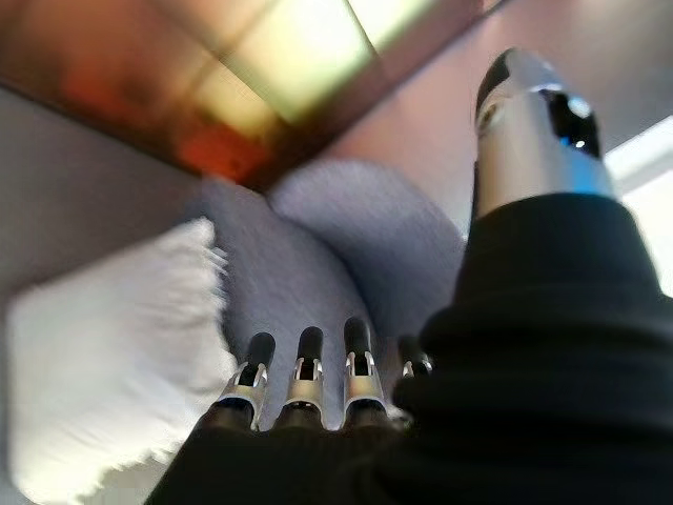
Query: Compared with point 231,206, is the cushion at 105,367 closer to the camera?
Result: yes
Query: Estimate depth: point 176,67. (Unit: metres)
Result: It's roughly 0.976 metres from the lens.
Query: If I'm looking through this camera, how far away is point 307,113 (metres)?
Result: It's about 1.303 metres away.
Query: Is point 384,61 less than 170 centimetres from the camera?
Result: yes
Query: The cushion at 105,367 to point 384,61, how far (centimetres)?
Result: The distance is about 129.8 centimetres.
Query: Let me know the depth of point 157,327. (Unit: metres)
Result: It's 0.489 metres away.
